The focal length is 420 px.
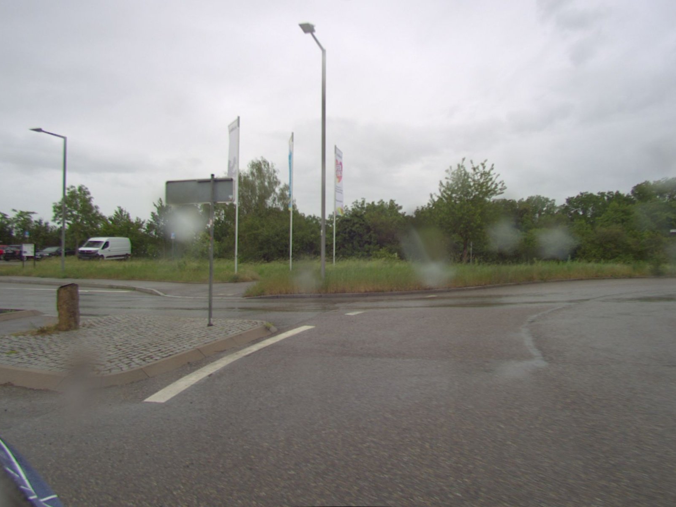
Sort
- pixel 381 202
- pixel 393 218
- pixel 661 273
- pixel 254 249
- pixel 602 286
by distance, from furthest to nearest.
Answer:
1. pixel 381 202
2. pixel 393 218
3. pixel 254 249
4. pixel 661 273
5. pixel 602 286

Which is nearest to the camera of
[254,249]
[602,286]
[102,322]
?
[102,322]

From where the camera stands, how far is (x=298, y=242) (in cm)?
3917

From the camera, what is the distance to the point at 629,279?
1723cm

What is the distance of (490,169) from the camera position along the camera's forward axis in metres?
26.7

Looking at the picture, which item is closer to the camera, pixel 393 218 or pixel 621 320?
pixel 621 320

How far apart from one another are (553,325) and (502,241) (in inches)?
1978

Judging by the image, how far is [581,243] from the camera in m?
49.0

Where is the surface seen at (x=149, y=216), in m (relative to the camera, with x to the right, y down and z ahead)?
(-21.04, -4.08, 47.59)

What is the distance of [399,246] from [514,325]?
1628 inches

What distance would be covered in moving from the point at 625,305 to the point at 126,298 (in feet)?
49.2

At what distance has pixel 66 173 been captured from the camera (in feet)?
83.9

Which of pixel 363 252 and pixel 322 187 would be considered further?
pixel 363 252

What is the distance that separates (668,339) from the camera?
591 centimetres

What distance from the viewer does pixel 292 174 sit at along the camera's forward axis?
23149 mm

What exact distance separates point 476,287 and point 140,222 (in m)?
46.6

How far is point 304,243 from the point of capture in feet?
129

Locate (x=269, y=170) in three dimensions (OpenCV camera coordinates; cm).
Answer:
(-806, -960, 5014)

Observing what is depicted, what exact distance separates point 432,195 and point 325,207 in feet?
47.5

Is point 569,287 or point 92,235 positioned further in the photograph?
point 92,235

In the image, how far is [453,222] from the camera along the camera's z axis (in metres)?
26.1

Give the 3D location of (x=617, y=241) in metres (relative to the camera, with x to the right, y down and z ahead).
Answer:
(34.77, -1.50, 51.47)

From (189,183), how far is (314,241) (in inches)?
1232
